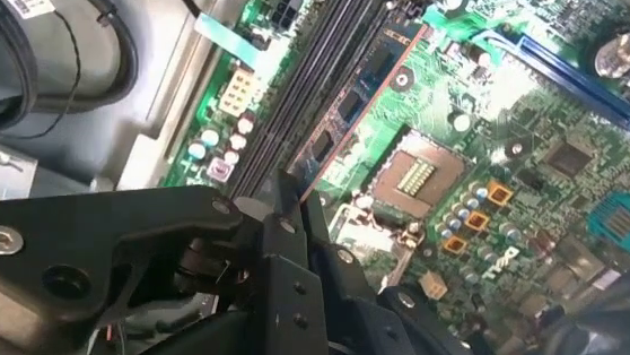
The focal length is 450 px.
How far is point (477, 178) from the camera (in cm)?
23.9
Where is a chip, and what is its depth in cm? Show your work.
Pixel: (569, 159)
Endpoints: (559, 172), (576, 147)
Span in pixels = √((576 − 559)² + (172 − 147)²) = 30 px
Physical span ≈ 1.5 cm
Depth = focal length × physical span / span in pixels = 450 × 1.5 / 30 = 22.5 cm
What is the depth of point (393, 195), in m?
0.241
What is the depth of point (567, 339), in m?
0.226
